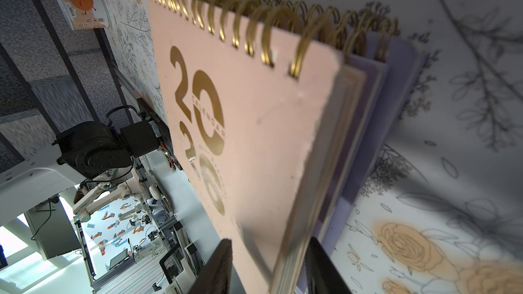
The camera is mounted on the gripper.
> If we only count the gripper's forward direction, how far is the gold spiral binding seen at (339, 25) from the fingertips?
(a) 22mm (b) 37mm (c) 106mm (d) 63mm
b
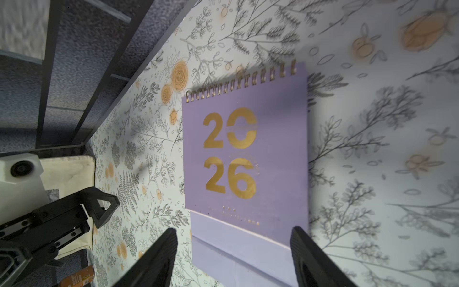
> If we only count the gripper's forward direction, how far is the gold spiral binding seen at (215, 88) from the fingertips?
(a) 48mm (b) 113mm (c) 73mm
b
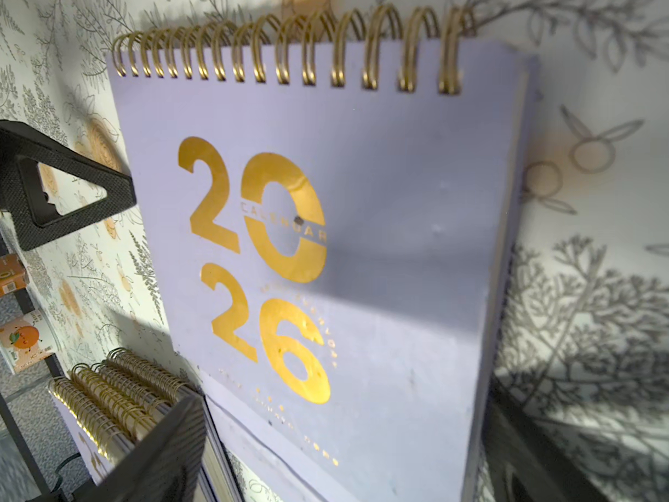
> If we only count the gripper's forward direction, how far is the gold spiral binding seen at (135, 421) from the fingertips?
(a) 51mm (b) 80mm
b
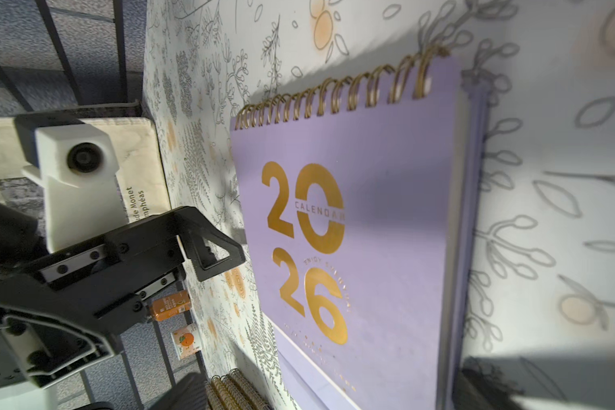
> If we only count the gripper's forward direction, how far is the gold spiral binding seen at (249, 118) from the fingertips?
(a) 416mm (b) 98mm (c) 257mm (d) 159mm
b
